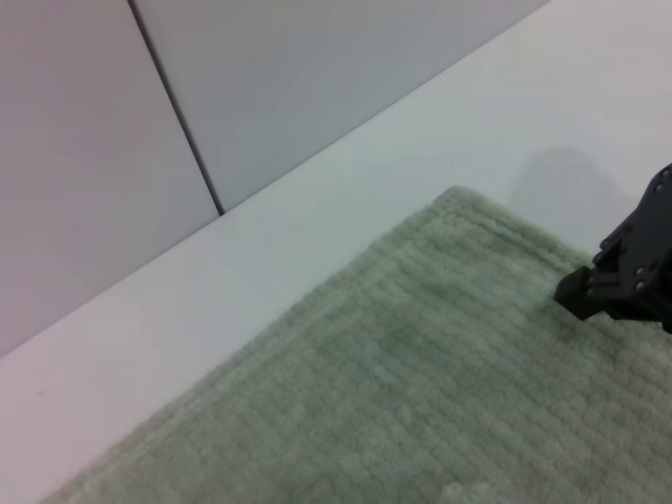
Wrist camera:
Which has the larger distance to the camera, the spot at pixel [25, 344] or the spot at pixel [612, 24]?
spot at pixel [612, 24]
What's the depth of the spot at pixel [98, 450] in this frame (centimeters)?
33.2
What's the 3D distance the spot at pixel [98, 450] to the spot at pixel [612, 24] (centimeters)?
46.9
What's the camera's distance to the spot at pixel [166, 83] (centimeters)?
35.8
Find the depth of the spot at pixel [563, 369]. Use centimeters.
31.8
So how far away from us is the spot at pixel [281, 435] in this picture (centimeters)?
31.6
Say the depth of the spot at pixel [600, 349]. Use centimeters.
32.1
